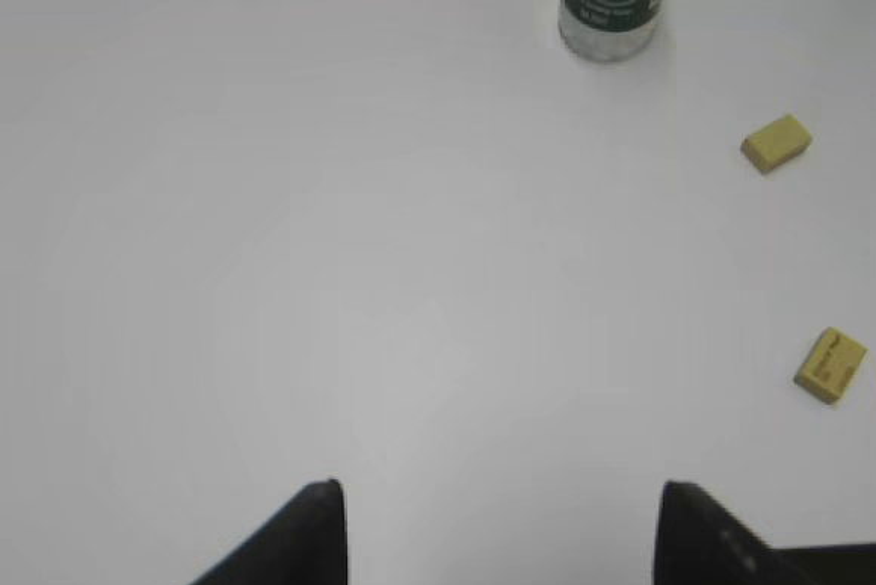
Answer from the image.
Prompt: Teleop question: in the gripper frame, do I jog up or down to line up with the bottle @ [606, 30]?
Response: up

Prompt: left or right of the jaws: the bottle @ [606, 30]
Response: right

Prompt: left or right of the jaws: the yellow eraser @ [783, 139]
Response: right

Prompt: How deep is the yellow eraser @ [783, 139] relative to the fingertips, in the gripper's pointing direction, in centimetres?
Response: 32.3

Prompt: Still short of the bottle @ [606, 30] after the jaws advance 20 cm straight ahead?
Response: yes

